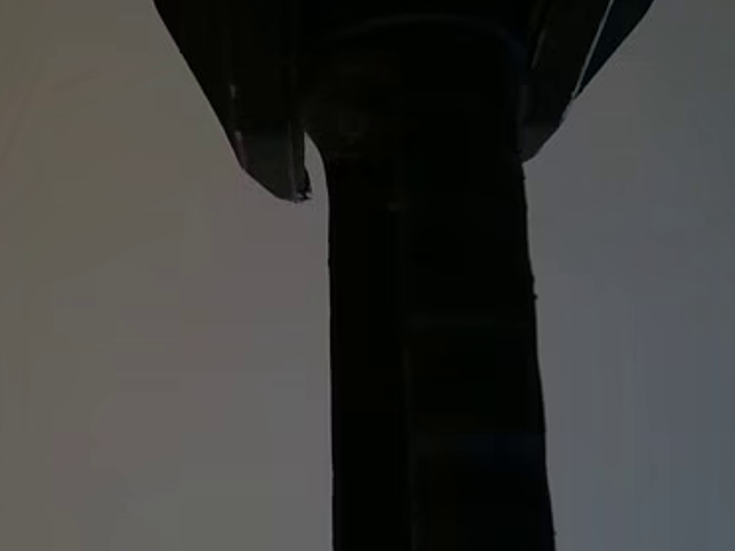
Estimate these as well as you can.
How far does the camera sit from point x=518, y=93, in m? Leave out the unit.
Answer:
0.07
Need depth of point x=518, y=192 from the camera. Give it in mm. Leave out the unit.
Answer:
65
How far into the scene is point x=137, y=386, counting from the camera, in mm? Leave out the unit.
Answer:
276
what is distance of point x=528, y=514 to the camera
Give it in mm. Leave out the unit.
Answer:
61
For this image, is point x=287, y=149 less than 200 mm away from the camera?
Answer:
Yes
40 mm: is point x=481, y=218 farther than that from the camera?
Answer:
Yes
